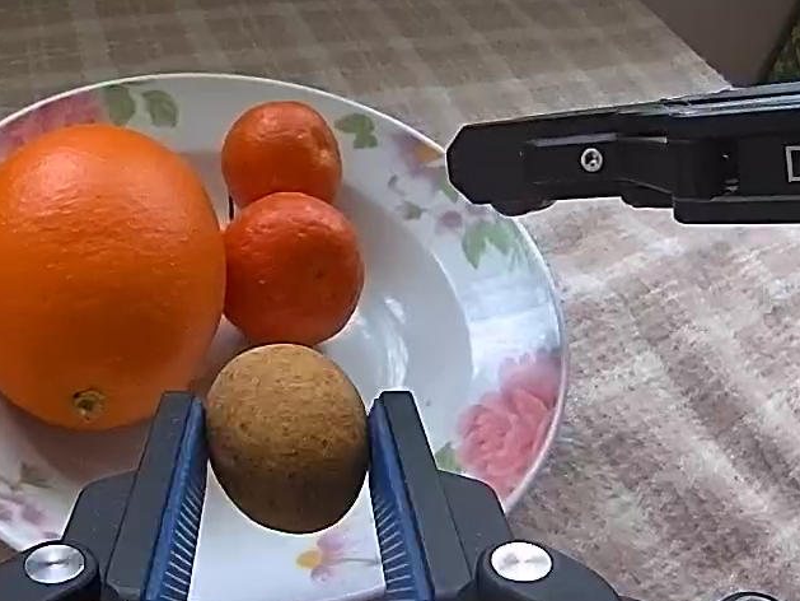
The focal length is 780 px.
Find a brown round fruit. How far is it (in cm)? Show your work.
Pixel: (288, 438)
Opposite edges: (207, 444), (367, 435)
Size in the image = sqrt((367 - 207)^2 + (444 - 435)^2) = 160 px
True size ≈ 2.3 cm
Distance = focal length * true size / size in the image = 780 * 2.3 / 160 = 11.2 cm
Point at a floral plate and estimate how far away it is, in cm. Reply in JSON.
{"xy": [508, 285], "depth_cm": 21.8}
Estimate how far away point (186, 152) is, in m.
0.253
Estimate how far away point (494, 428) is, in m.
0.183
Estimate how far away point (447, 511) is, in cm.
8.5
